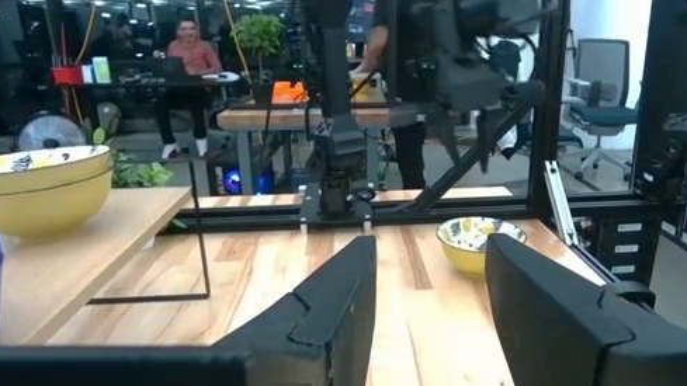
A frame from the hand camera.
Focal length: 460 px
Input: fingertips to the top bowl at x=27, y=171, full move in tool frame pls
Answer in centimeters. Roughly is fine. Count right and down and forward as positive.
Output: [-29, 6, 23]
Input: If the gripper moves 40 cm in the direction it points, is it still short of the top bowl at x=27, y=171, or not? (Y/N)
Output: N.
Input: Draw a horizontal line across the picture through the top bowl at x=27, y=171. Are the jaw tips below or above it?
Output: Below.
